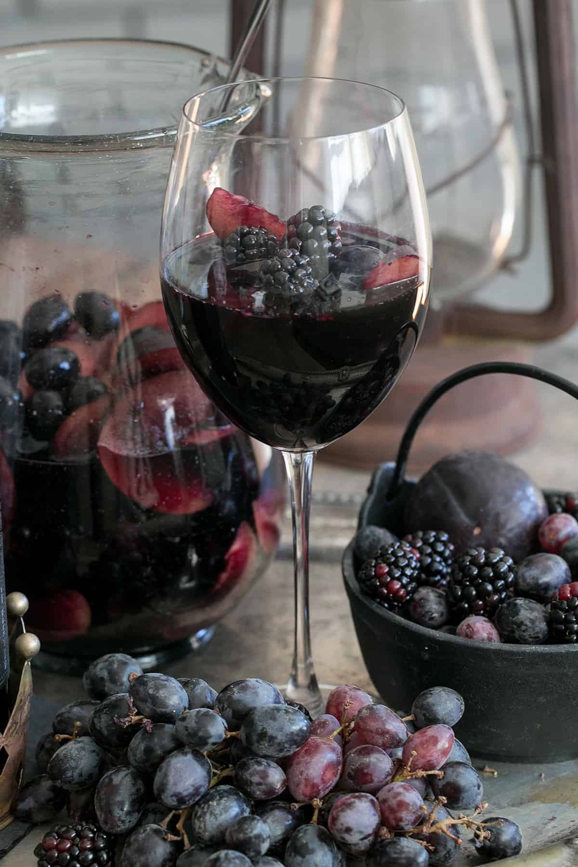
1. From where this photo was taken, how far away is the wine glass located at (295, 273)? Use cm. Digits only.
48.7
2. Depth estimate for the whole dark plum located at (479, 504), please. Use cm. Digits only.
59.0
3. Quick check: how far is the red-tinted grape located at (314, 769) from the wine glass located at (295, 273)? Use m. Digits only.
0.152
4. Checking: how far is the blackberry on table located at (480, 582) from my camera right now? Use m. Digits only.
0.550
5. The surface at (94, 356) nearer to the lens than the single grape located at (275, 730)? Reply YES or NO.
NO.
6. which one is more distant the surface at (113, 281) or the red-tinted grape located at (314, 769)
surface at (113, 281)
